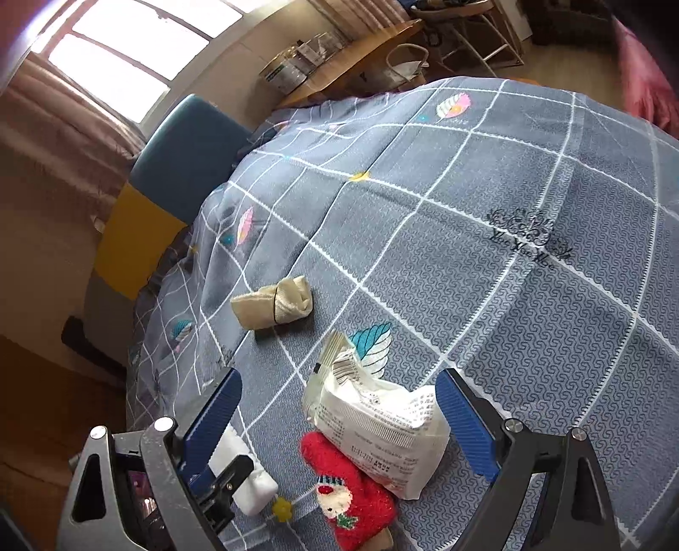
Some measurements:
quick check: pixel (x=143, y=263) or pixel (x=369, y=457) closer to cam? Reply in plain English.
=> That would be pixel (x=369, y=457).
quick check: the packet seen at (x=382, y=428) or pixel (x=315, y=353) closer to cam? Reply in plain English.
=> That would be the packet seen at (x=382, y=428).
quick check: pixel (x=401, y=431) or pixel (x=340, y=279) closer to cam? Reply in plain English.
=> That would be pixel (x=401, y=431).
